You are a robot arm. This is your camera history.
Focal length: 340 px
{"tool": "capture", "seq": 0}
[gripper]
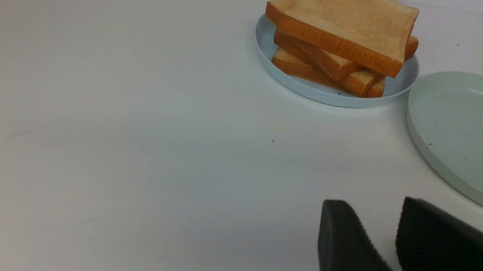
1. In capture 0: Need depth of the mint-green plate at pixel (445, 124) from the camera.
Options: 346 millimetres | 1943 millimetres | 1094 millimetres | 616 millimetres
346 millimetres
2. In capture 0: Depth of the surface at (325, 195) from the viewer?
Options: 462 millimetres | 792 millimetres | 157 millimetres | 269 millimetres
269 millimetres
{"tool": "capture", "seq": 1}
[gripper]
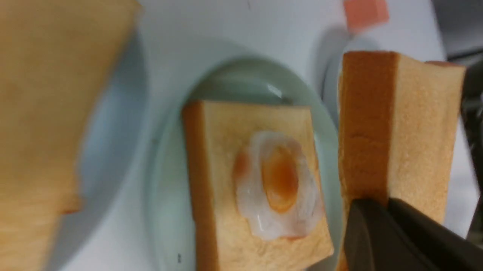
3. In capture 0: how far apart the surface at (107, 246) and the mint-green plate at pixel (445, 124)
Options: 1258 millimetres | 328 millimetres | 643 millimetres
328 millimetres
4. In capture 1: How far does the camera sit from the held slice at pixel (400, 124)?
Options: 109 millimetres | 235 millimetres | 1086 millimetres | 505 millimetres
109 millimetres
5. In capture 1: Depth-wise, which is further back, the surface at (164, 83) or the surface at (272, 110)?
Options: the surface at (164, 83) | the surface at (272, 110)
the surface at (272, 110)
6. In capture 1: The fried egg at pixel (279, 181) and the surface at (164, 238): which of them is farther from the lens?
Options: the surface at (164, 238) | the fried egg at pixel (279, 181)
the fried egg at pixel (279, 181)
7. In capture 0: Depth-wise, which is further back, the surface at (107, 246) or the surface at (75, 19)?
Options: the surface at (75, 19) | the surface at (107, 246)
the surface at (75, 19)
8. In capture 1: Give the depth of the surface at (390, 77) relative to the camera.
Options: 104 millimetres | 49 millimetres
104 millimetres
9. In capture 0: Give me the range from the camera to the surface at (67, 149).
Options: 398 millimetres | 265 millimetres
265 millimetres
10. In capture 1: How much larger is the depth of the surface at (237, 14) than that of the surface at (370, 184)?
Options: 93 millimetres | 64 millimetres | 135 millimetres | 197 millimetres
135 millimetres
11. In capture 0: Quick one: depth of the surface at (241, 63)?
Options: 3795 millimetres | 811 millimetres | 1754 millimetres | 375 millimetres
375 millimetres
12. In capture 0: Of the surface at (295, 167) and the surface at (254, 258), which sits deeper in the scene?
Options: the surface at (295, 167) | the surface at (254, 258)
the surface at (295, 167)
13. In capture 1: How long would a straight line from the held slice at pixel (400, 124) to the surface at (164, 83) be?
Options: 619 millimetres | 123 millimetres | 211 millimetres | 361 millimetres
123 millimetres
